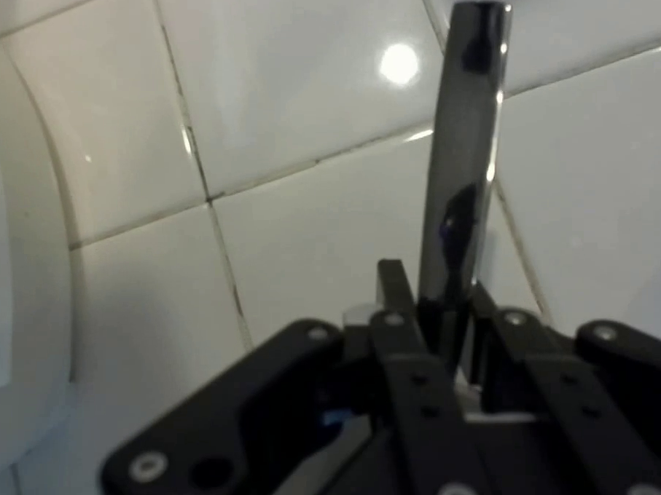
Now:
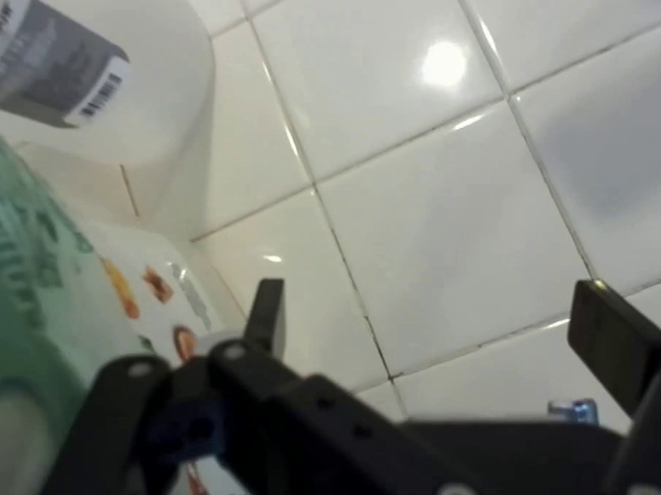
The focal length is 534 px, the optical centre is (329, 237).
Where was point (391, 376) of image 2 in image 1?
[213, 197]
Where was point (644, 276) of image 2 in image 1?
[515, 79]
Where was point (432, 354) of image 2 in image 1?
[264, 169]
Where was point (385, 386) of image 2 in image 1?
[204, 207]
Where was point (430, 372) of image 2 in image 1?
[259, 191]
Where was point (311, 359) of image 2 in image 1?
[121, 176]
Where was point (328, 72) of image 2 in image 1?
out of view
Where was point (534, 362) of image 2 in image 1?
[380, 179]
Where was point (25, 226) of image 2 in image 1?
out of view
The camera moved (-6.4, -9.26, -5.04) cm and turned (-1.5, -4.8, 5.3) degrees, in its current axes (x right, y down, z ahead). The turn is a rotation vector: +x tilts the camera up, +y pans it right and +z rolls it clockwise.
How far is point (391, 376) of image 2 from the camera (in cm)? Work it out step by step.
Same point in image 1: (213, 197)
Lens distortion: small
With the camera's turn undone = (213, 197) rotated by (1.5, 4.8, -5.3) degrees = (255, 192)
Shift in y = 192 - 376 = -184 px
Pixels from centre = 192 - 237 = -45 px
Depth = (focal length * move down - pixels from centre * move ahead) / shift = (534 * (-9.26) - (-45) * (-5.04)) / (-184) = (-4944.84 - 226.8) / (-184) = -5171.64 / (-184) = 28.1 cm
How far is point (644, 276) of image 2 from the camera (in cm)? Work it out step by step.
Same point in image 1: (515, 79)
Lens distortion: small
With the camera's turn undone = (515, 79) rotated by (1.5, 4.8, -5.3) degrees = (552, 39)
Shift in y = 39 - 276 = -237 px
Pixels from centre = 39 - 237 = -198 px
Depth = (focal length * move down - pixels from centre * move ahead) / shift = (534 * (-9.26) - (-198) * (-5.04)) / (-237) = (-4944.84 - 997.92) / (-237) = -5942.76 / (-237) = 25.1 cm
